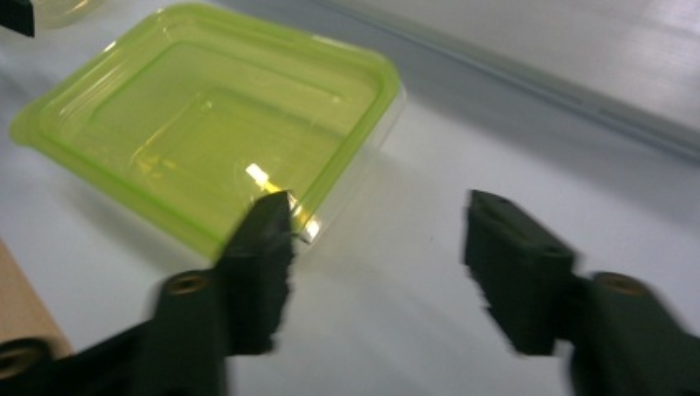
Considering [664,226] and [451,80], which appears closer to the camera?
[664,226]

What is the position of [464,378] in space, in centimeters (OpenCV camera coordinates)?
(4.4, 7.0, 13.7)

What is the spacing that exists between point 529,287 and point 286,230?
0.054 metres

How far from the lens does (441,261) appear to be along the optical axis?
6.34 inches

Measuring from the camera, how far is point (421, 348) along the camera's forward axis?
0.144m

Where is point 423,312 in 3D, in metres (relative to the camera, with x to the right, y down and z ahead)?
(0.031, 0.049, 0.151)

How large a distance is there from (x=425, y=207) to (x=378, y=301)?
0.168 feet

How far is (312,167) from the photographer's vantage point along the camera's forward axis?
0.190 metres

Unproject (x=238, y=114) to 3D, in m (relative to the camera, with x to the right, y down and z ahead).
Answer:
(-0.065, -0.049, 0.212)

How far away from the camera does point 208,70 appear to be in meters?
0.227

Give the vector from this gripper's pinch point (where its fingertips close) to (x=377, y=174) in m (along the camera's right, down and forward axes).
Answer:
(0.006, -0.019, 0.076)

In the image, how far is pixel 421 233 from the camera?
0.169 m

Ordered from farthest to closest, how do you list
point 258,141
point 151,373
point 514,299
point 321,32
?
1. point 321,32
2. point 258,141
3. point 514,299
4. point 151,373

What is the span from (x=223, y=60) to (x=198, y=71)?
0.017m

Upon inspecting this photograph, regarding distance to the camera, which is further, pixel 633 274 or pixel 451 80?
pixel 451 80

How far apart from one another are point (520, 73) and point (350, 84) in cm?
9.5

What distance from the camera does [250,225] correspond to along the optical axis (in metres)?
0.082

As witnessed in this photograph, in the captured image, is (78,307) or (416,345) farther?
(78,307)

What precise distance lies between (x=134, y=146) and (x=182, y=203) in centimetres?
5.2

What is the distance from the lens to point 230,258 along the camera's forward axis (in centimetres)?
6.9

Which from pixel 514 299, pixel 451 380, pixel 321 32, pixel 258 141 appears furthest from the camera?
pixel 321 32

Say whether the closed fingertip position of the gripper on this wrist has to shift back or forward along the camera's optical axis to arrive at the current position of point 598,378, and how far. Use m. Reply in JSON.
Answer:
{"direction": "back", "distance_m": 0.055}

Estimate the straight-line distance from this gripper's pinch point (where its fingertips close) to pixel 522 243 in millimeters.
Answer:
48

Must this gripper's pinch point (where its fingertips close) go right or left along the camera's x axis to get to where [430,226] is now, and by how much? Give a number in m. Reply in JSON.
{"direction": "right", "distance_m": 0.029}

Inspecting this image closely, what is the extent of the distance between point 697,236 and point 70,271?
0.963 feet

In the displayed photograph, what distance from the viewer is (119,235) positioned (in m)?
0.187

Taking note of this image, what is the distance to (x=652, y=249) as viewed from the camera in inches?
6.05
